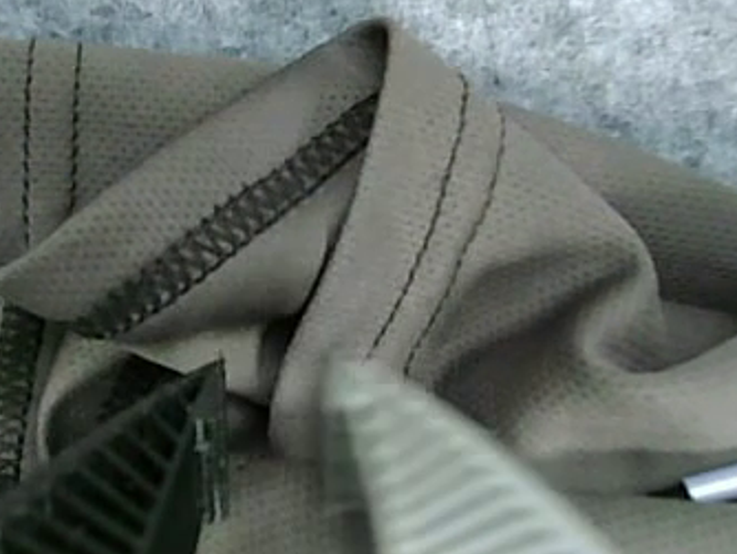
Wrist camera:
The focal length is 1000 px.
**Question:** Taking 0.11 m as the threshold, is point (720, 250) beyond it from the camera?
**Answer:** yes

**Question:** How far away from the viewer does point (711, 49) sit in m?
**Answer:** about 0.155 m

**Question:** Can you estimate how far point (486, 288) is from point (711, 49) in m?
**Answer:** about 0.051 m

